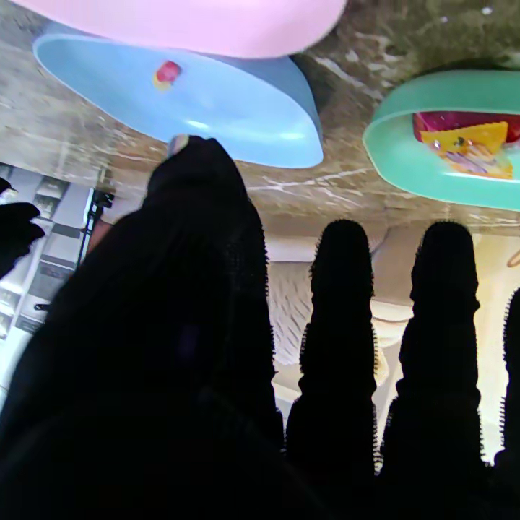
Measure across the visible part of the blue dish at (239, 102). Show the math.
Actual size ≈ 13.2 cm
Opposite edges: (58, 79), (318, 117)
Size in the image = √((318 − 58)² + (117 − 79)²) = 263 px
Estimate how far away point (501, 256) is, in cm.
41.8
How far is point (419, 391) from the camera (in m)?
0.107
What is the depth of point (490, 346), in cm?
39.4
